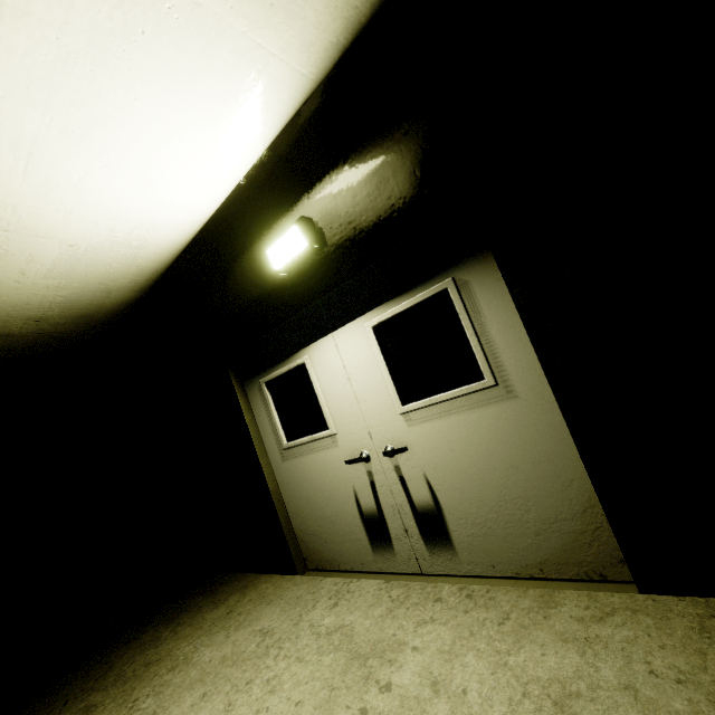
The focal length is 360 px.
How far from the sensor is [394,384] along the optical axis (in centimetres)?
285

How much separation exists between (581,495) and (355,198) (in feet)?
8.20

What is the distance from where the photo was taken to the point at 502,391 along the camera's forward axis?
2.36 m

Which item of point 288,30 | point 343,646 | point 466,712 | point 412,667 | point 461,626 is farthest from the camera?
point 343,646

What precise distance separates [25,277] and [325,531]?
3.53 metres

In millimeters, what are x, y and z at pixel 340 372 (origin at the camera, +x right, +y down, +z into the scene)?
(-154, 134, 3174)

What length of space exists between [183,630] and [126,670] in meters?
0.49

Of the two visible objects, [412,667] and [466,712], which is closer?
[466,712]

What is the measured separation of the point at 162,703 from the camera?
2.56 meters

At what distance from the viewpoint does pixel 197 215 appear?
10.1ft

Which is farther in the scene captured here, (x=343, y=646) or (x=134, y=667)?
(x=134, y=667)

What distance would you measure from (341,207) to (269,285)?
3.47 feet

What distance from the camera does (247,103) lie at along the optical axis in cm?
222

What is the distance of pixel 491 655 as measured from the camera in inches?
76.0

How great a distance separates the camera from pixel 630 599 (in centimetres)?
195

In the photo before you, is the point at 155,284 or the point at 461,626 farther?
the point at 155,284

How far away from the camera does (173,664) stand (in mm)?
3014

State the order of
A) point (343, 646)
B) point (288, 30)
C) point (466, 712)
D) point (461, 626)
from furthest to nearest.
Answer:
point (343, 646) → point (461, 626) → point (288, 30) → point (466, 712)

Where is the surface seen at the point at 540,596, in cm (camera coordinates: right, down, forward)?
(113, 148, 222)

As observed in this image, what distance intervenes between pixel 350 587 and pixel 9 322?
422cm

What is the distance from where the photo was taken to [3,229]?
2.47 metres

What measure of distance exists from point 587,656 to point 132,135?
373 cm

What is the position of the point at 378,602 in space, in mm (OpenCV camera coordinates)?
(161, 1909, 2783)
